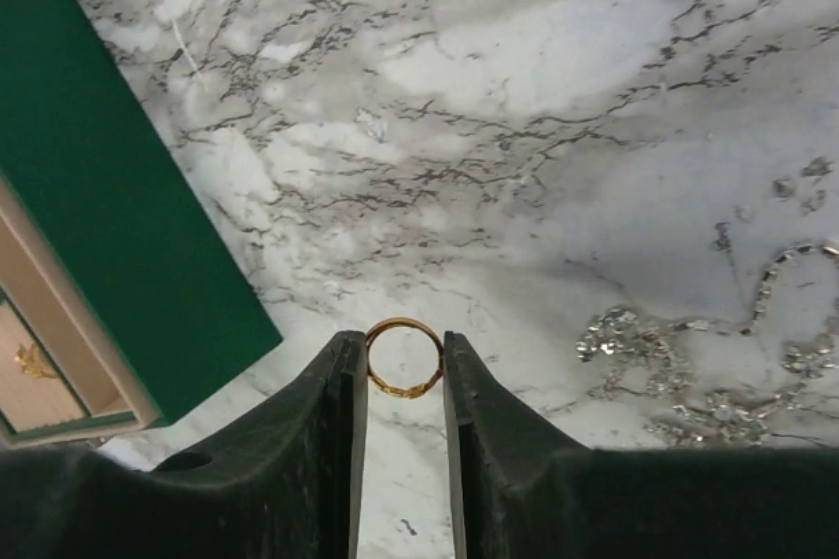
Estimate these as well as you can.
For alignment with the green box seen at x=74, y=168, the direction of travel is left.
To be level with the green box seen at x=74, y=168, the gripper must still advance 3.2 inches.
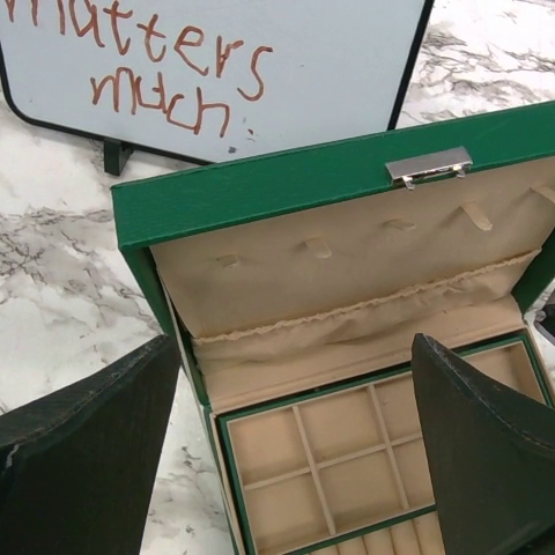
For alignment with the whiteboard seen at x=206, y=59, the direction of travel is left.
To be level with the whiteboard, the gripper must still advance 10.4 inches.
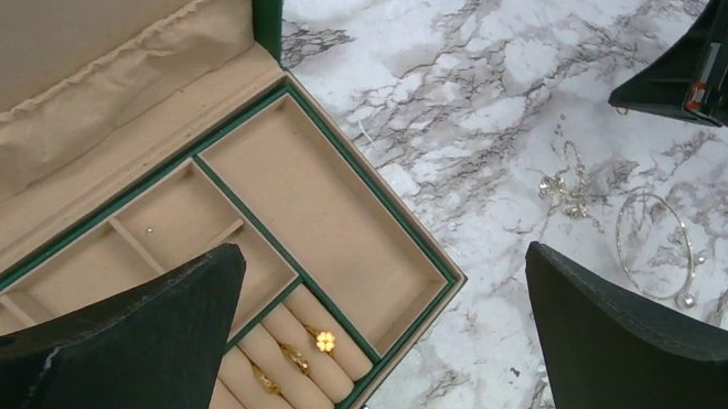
For alignment with the box lid seen at x=66, y=23, the direction of travel is left.
To be level with the box lid seen at x=66, y=23, the gripper must still advance 3.0 inches.
